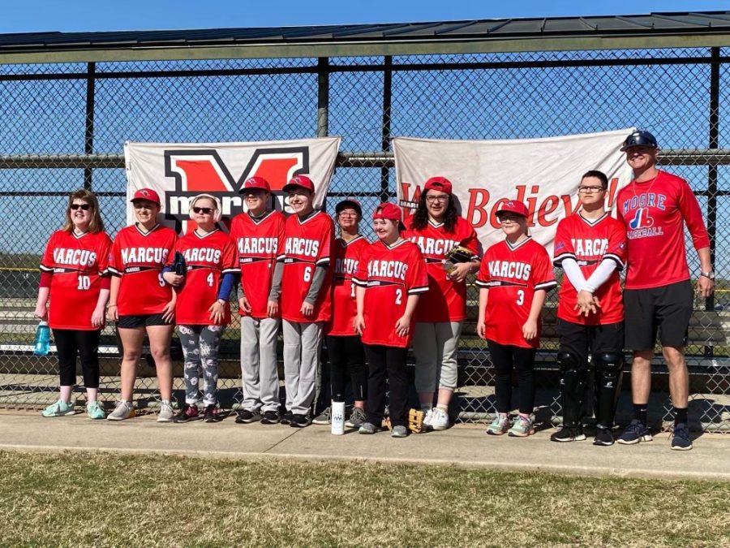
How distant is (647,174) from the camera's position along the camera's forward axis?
4590 mm

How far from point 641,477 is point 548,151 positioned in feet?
8.89

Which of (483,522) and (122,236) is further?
(122,236)

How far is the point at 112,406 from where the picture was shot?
236 inches

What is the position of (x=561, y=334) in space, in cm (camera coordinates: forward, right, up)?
(472, 141, -43)

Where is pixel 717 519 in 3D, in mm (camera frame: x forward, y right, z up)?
(3129, 1678, -1170)

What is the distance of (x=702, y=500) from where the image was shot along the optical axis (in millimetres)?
3408

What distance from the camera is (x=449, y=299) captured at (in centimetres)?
498

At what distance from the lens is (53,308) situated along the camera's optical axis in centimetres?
534

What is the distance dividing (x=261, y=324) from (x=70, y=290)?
5.31ft

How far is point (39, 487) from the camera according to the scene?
3.65 meters

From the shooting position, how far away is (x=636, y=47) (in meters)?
5.16

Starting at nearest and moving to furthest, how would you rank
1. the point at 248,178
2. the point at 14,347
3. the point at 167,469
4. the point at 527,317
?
the point at 167,469
the point at 527,317
the point at 248,178
the point at 14,347

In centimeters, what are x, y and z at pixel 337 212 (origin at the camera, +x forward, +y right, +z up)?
(532, -22, 50)

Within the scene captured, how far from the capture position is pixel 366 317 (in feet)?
15.9

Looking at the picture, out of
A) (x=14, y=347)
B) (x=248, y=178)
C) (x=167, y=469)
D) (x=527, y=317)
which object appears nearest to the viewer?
(x=167, y=469)

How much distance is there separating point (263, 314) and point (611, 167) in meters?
3.01

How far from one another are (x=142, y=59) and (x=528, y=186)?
3.47m

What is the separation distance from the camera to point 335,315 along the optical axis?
511 centimetres

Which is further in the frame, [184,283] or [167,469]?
[184,283]

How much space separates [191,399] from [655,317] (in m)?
3.53

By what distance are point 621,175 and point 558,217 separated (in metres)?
0.59

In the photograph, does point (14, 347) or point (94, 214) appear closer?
point (94, 214)
